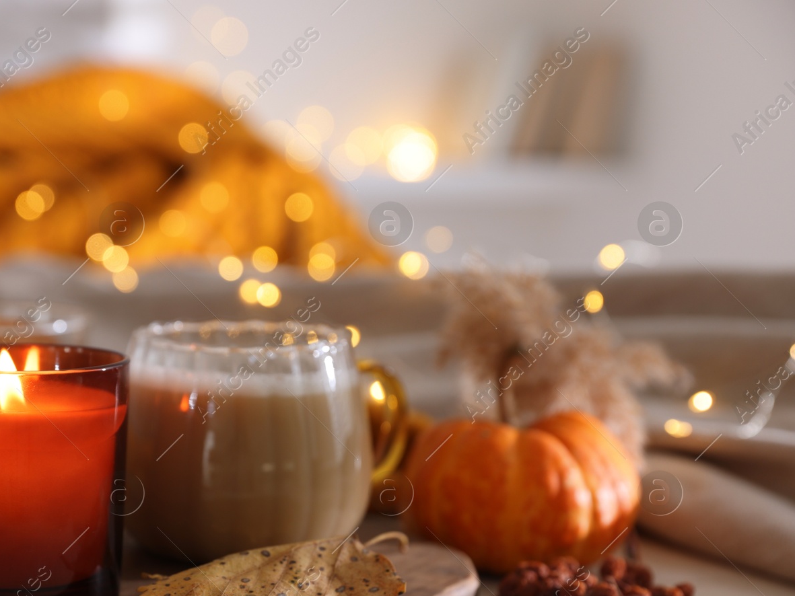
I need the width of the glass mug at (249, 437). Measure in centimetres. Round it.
Roughly 11 cm
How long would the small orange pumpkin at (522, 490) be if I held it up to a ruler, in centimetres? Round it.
Roughly 10 cm
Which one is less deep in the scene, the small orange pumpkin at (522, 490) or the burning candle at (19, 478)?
The burning candle
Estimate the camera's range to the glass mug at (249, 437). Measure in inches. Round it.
Roughly 21 in
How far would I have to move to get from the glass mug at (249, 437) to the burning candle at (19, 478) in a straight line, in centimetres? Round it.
Roughly 10 cm
